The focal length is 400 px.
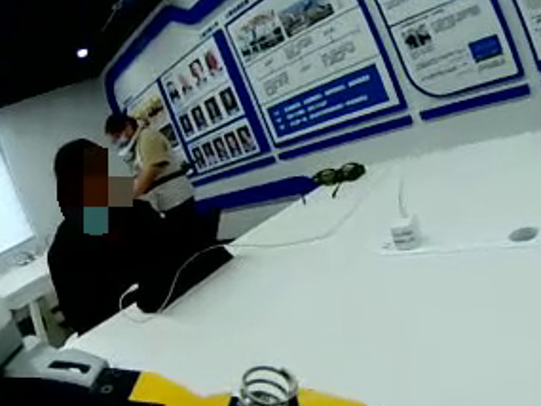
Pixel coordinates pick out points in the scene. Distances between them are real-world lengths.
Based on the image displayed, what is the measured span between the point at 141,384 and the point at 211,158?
367.5 centimetres

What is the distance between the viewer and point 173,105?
3835mm

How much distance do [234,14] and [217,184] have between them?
1.695 metres

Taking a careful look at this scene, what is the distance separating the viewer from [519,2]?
153.5 centimetres

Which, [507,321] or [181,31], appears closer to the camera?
[507,321]

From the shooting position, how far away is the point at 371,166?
1.235m

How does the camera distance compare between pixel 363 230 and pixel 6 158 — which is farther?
pixel 6 158

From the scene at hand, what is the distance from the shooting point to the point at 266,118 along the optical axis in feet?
10.121

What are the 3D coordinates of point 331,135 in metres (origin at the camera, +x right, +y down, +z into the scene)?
(0.425, -0.472, 2.746)

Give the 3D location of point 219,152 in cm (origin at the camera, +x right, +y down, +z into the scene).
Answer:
(-47.5, -46.8, 366.8)

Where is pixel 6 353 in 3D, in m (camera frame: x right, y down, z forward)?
(-0.140, 0.080, 0.167)

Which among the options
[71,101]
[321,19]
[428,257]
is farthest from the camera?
[71,101]

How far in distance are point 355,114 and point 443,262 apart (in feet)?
7.213

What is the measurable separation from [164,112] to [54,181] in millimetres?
1666

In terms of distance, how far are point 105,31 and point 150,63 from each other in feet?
2.860

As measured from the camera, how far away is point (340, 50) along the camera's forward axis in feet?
7.842

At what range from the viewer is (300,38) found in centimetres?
254.6

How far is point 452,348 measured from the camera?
31.0 cm

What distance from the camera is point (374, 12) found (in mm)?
2113

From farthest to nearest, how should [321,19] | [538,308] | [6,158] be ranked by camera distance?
[6,158], [321,19], [538,308]

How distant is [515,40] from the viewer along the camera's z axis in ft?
5.391

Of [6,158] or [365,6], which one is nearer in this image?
[365,6]

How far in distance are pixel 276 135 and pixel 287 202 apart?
582mm
